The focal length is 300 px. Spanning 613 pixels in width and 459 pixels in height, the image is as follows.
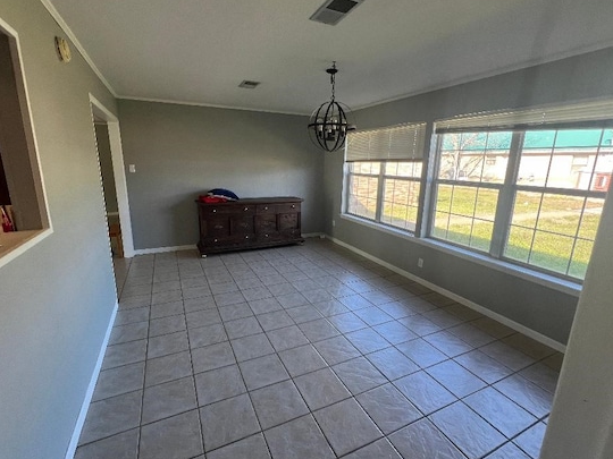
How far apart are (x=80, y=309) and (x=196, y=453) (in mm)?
1116

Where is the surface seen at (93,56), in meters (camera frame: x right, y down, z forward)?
(-1.83, -1.50, 2.55)

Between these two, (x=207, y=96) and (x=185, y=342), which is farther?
(x=207, y=96)

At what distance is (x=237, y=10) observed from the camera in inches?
70.2

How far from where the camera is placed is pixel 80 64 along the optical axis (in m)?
2.32

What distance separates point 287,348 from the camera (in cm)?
238

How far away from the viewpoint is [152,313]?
288cm

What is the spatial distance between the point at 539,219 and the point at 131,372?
3508mm

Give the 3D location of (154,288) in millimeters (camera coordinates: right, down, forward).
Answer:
(-1759, 685, 3427)

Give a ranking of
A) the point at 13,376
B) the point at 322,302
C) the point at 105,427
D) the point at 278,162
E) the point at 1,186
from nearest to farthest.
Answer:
the point at 13,376 → the point at 1,186 → the point at 105,427 → the point at 322,302 → the point at 278,162

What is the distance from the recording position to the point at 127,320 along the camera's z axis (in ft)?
9.03

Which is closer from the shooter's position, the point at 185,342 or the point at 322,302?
the point at 185,342

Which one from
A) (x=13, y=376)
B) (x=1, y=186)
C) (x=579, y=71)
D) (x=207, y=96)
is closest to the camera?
(x=13, y=376)

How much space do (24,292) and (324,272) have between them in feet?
10.4

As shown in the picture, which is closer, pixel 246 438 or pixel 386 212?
pixel 246 438

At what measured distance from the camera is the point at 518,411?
1838 mm

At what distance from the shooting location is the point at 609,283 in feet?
1.58

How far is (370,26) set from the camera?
1928 mm

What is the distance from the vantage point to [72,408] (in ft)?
5.13

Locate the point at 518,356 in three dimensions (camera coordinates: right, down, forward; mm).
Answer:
(1693, 1016, 2357)

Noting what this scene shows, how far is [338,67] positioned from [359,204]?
102 inches

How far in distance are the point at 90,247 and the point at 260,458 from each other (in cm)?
188

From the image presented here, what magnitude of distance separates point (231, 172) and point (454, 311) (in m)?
3.83
